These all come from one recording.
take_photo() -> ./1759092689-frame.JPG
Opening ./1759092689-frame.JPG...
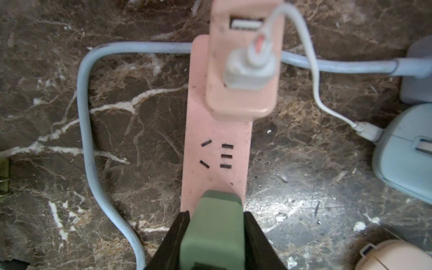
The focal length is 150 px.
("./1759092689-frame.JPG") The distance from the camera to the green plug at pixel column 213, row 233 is 0.062 m.
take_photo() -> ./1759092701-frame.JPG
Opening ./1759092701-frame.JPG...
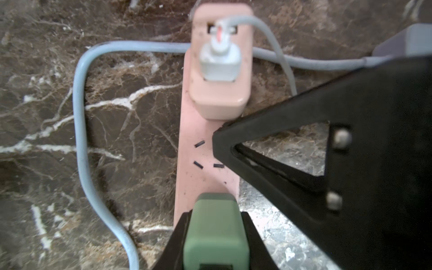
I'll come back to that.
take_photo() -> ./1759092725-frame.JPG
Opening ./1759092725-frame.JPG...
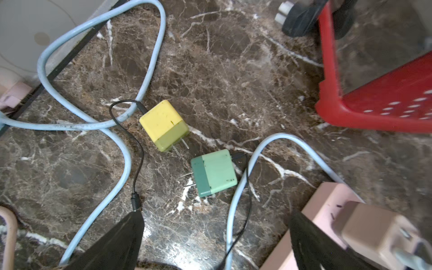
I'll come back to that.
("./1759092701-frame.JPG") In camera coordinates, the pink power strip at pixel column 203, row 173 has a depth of 0.103 m.
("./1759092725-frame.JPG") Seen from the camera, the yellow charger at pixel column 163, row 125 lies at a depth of 0.175 m.
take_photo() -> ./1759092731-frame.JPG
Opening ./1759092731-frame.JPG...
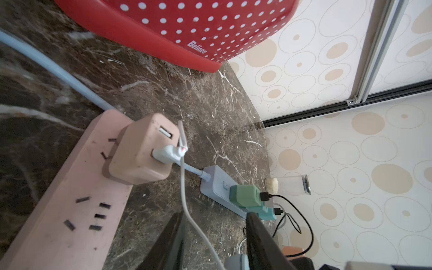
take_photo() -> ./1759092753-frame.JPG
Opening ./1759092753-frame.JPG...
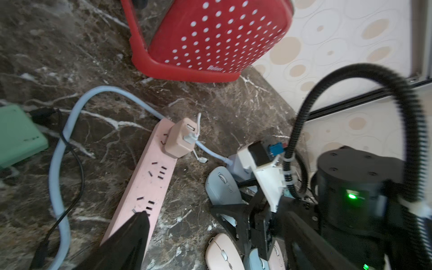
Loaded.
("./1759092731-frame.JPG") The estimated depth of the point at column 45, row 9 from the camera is 0.120 m.
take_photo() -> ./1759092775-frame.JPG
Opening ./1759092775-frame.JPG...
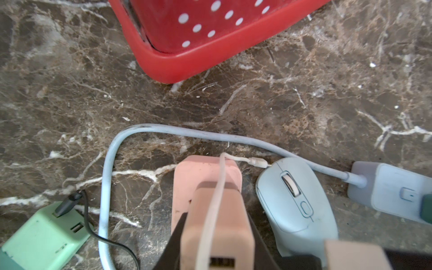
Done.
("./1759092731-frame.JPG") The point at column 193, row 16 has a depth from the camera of 0.157 m.
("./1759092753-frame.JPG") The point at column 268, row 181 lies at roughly 0.210 m from the camera.
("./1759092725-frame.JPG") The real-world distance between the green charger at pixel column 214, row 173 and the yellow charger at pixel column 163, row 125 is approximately 0.077 m.
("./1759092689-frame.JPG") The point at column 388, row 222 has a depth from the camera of 0.123 m.
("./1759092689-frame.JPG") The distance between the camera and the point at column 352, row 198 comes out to 0.123 m.
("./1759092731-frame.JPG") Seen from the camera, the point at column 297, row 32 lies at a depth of 0.464 m.
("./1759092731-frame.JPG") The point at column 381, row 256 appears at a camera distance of 0.524 m.
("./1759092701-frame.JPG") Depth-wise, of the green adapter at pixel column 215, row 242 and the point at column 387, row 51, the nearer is the green adapter at pixel column 215, row 242.
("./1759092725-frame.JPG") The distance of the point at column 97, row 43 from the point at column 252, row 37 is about 0.225 m.
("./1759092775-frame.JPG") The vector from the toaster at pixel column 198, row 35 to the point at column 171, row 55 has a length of 0.025 m.
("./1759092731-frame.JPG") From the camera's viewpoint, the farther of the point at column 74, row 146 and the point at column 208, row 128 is the point at column 208, row 128.
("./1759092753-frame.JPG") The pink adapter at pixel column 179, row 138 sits 0.185 m from the camera.
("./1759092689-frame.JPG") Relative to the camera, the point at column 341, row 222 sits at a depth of 0.126 m.
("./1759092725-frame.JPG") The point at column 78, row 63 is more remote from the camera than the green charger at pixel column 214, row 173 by 0.038 m.
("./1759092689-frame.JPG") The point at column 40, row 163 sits 0.144 m from the camera.
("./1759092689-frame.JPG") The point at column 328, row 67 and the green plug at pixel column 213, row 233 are 0.128 m apart.
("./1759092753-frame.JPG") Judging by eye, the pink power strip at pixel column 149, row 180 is 0.190 m from the camera.
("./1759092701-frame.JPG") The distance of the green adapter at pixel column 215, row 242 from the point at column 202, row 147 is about 0.057 m.
